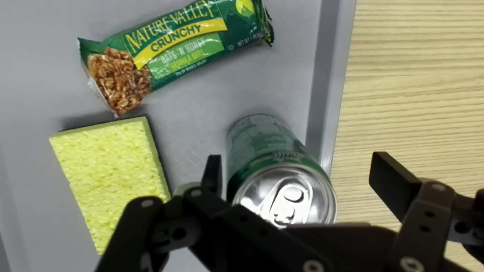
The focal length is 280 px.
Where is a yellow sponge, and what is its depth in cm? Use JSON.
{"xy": [109, 173], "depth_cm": 21.5}
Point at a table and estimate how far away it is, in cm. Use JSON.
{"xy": [408, 95], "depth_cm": 23.5}
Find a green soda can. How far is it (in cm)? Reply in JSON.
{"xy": [270, 155], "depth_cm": 14.0}
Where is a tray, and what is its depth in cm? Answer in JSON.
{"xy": [280, 79], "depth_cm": 22.0}
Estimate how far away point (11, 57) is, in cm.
20.1
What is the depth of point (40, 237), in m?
0.251
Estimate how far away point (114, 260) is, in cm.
7.8
